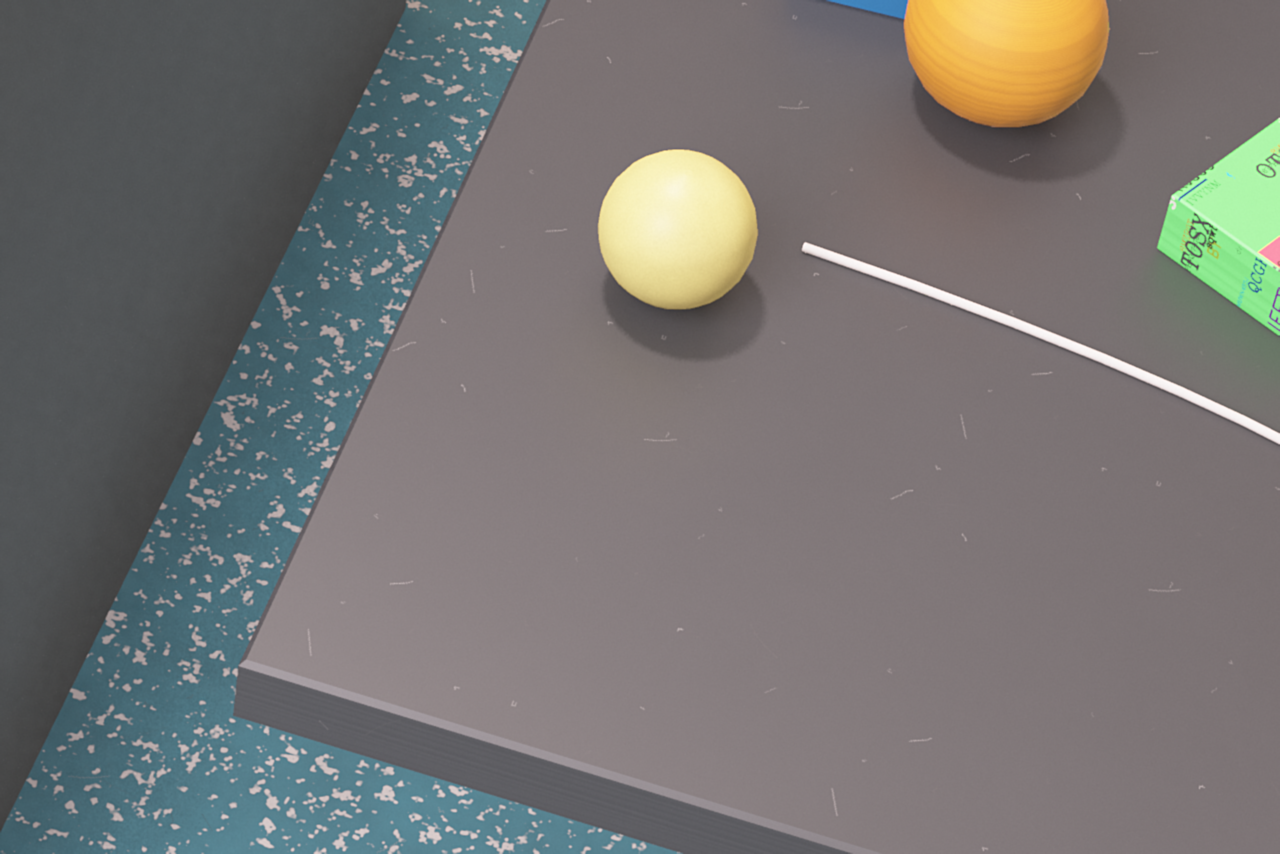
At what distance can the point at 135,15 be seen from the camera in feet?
7.655

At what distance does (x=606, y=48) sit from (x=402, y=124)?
1002 millimetres

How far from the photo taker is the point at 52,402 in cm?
239.9

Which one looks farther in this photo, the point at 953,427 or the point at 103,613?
the point at 103,613

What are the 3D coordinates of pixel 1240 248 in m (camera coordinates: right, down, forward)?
(0.218, -0.065, 1.886)

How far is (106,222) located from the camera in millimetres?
2399

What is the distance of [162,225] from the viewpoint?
252.4 centimetres

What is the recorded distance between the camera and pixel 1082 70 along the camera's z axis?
1.918 meters

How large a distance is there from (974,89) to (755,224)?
4.67 inches

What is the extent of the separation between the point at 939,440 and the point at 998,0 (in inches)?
6.92

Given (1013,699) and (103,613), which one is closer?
(1013,699)

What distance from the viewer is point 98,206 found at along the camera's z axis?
237.3 cm

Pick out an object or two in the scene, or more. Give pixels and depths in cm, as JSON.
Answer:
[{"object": "ball", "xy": [677, 229], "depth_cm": 182.4}]

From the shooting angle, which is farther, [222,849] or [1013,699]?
[222,849]

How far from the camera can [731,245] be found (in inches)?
72.14

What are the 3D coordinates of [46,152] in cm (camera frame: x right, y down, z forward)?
(-25.6, -11.9, 224.2)

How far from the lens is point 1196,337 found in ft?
6.197

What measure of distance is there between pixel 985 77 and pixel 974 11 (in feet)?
0.081
